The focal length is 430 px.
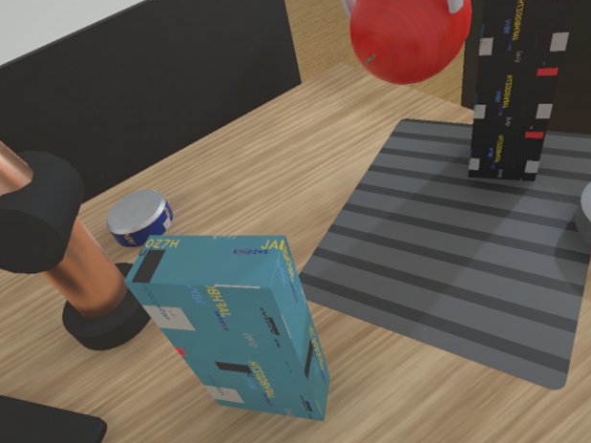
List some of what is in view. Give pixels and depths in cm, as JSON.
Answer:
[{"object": "can", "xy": [139, 218], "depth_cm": 53.7}, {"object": "box", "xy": [236, 319], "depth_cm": 25.7}]

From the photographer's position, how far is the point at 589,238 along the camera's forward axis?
0.419 meters

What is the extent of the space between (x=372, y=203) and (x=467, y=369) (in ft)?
0.717

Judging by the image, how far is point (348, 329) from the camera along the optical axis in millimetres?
406

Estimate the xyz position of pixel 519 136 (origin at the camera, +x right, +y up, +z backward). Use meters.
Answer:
(0.229, 0.088, -0.461)

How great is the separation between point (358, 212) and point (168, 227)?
248 mm

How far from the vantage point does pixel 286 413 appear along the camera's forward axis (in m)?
0.355

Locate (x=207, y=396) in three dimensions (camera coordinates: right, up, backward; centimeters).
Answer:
(-8.1, -16.0, -38.4)

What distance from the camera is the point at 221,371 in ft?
1.048

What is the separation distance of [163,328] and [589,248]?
1.272ft

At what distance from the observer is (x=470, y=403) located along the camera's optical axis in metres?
0.341

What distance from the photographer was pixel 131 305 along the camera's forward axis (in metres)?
0.433

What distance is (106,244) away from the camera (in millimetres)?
568

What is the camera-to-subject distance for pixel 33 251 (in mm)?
344

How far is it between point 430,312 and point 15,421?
40.6 cm
